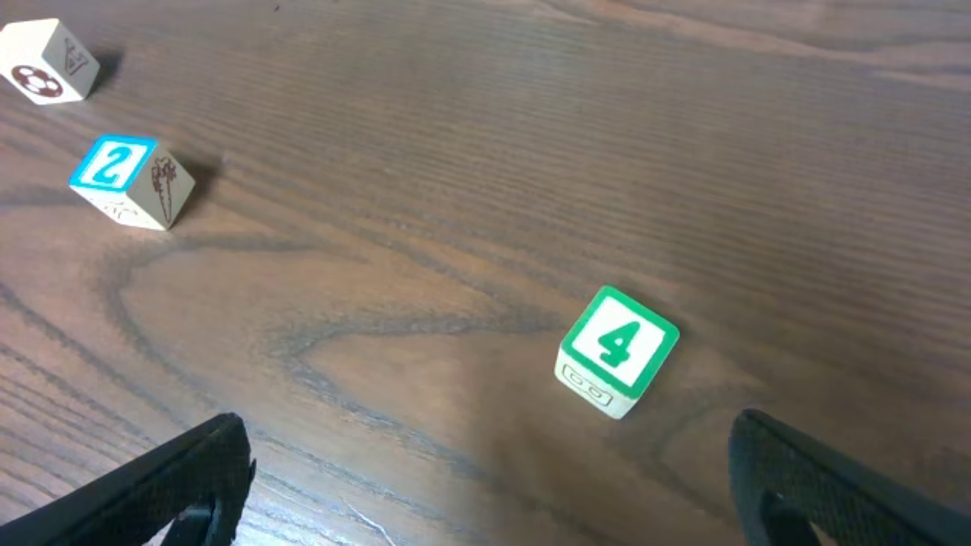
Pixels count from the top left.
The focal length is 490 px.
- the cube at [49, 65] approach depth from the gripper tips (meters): 0.20
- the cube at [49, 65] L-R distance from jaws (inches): left 9
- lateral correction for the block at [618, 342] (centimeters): right 4
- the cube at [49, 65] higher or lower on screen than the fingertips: higher
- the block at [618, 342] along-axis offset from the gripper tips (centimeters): 6
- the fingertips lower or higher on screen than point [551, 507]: higher
